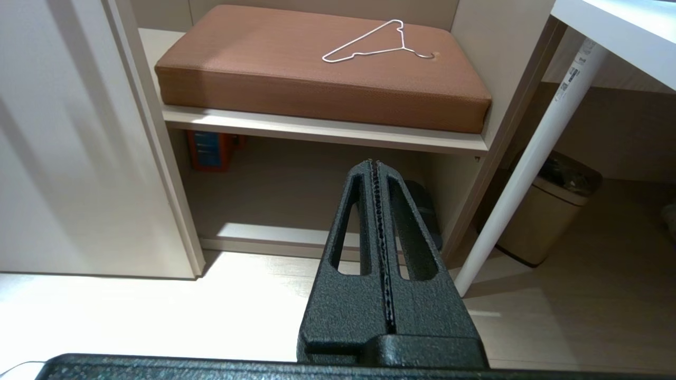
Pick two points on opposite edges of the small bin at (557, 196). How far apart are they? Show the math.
Physical size: about 31.4 cm
Edge pixels: (519, 260), (579, 162)
Apparent size = sqrt((579 - 519)^2 + (260 - 162)^2) = 115 px
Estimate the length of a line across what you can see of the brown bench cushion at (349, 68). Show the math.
Physical size: about 65.5 cm
Edge pixels: (167, 51), (481, 81)
Apparent size = sqrt((481 - 167)^2 + (81 - 51)^2) = 315 px
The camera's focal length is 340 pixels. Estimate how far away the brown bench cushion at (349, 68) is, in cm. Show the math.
Distance from the camera = focal length * physical size / apparent size = 340 * 65.5 / 315 = 70.7 cm
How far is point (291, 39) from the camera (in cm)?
79.0
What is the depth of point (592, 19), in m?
0.434
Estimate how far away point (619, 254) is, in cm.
104.3
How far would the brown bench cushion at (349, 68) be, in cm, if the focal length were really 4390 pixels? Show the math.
Distance from the camera = focal length * physical size / apparent size = 4390 * 65.5 / 315 = 912.8 cm
